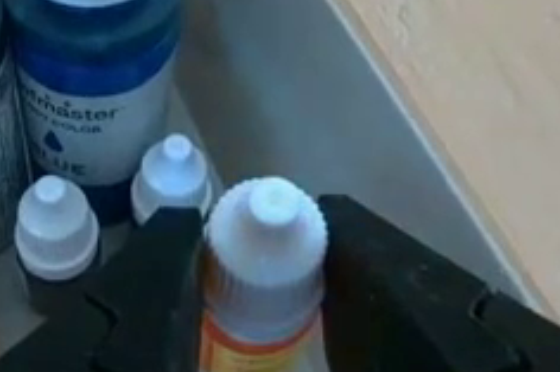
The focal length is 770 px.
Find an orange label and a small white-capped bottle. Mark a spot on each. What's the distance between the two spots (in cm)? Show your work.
Orange label: at (240, 363), depth ≈ 10.6 cm
Small white-capped bottle: at (172, 183), depth ≈ 16.0 cm
Offset in the image plane ≈ 2.2 cm
Depth offset = 16.0 - 10.6 = 5.4 cm
Straight-line distance = √(offset in the image plane² + depth offset²) = √(2.2² + 5.4²) = 5.8 cm
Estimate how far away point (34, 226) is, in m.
0.151
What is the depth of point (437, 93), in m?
0.235
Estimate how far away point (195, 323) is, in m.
0.085
